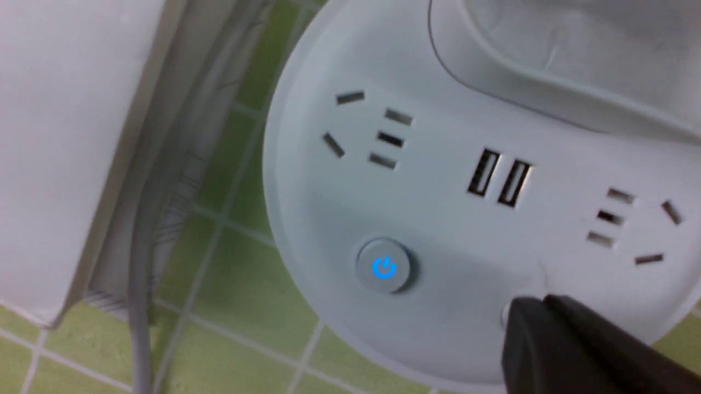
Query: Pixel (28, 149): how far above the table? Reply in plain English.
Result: It's 4.0 cm up.
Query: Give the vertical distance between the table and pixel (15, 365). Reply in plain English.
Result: It's 0.0 cm up.
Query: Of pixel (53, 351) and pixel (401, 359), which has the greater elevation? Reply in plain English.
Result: It's pixel (401, 359).
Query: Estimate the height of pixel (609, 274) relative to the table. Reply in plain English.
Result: It's 3.1 cm up.
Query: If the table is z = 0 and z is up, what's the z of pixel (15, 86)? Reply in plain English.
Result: It's 3.9 cm up.
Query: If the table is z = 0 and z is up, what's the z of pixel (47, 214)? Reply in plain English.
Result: Its height is 4.0 cm.
